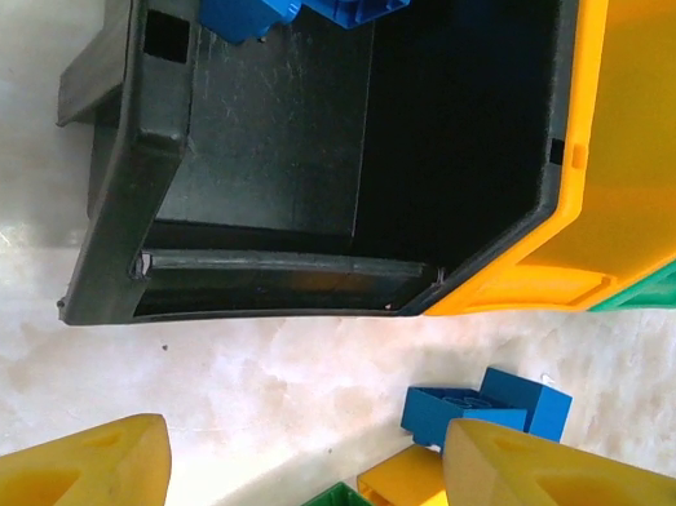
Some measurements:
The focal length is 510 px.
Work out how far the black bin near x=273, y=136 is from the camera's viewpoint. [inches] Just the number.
7
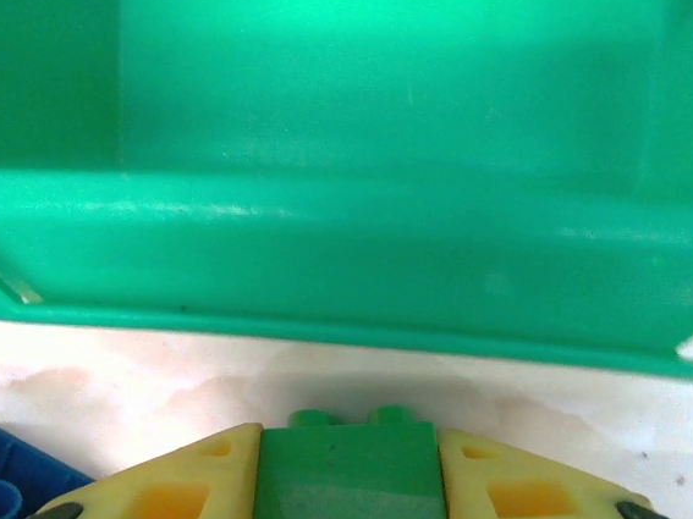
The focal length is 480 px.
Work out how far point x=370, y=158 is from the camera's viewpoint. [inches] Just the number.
4
